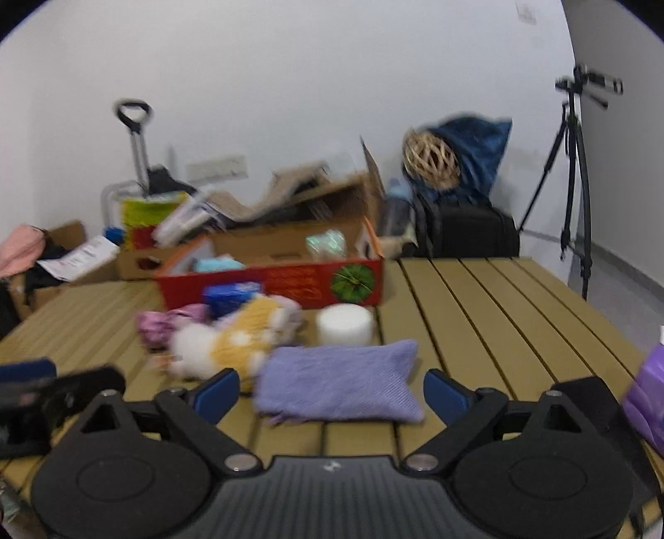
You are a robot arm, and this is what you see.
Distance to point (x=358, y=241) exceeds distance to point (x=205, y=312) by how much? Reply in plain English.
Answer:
The depth of point (x=358, y=241) exceeds that of point (x=205, y=312) by 8.9 inches.
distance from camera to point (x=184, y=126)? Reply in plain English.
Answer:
Relative to the camera, point (x=184, y=126) sits at a depth of 37.8 inches.
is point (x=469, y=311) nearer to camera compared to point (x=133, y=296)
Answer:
yep
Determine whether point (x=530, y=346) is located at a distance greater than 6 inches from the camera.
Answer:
yep
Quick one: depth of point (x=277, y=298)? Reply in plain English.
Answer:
The camera is separated from point (x=277, y=298) by 14.5 inches.
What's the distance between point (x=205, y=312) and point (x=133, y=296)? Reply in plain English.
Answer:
A straight line from point (x=205, y=312) to point (x=133, y=296) would be 11.2 inches long.
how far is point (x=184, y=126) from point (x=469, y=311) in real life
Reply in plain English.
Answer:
Point (x=184, y=126) lies at a distance from point (x=469, y=311) of about 46.3 inches.
